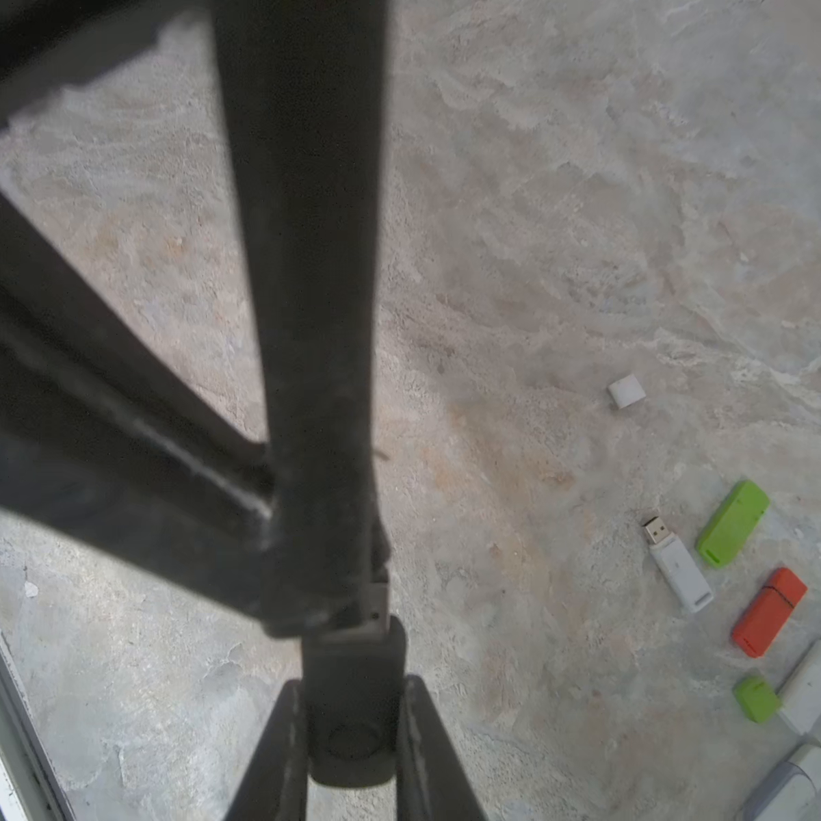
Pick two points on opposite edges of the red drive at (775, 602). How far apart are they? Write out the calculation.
True size ≈ 5.7 cm
Edge pixels: (743, 649), (795, 575)
Apparent size = √((795 - 743)² + (649 - 575)²) = 90 px
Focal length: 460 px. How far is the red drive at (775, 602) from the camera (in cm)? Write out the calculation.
Depth = focal length · true size / apparent size = 460 · 5.7 / 90 = 29.1 cm
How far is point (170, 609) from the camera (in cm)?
25.7
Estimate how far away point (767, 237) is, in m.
0.344
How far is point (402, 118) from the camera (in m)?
0.343
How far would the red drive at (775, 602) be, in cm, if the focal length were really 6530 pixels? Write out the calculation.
Depth = focal length · true size / apparent size = 6530 · 5.7 / 90 = 413.6 cm
